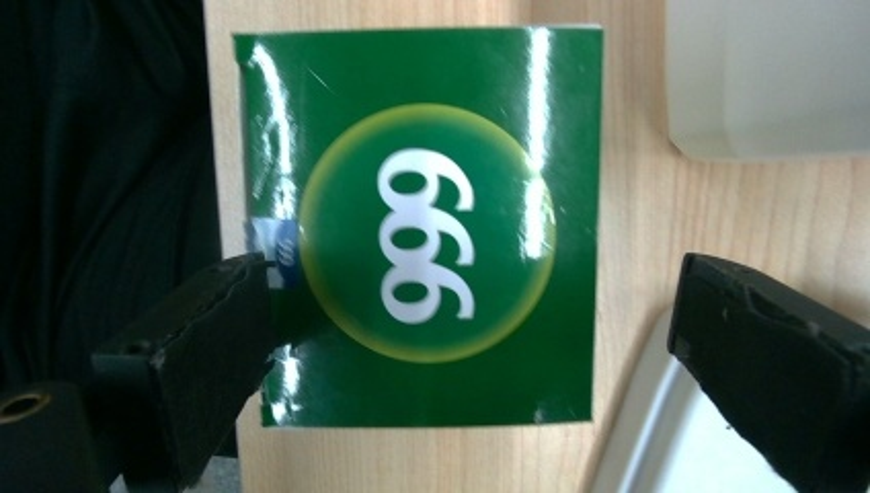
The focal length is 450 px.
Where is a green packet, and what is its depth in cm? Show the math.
Location: (423, 128)
Edge pixels: (418, 31), (428, 426)
Size in the image = sqrt((428 - 418)^2 + (426 - 31)^2) = 395 px
True size: about 8.4 cm
Distance from the camera = focal length * true size / size in the image = 450 * 8.4 / 395 = 9.6 cm
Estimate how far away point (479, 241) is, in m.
0.094
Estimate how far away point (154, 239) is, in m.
0.263
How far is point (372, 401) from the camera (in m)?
0.099
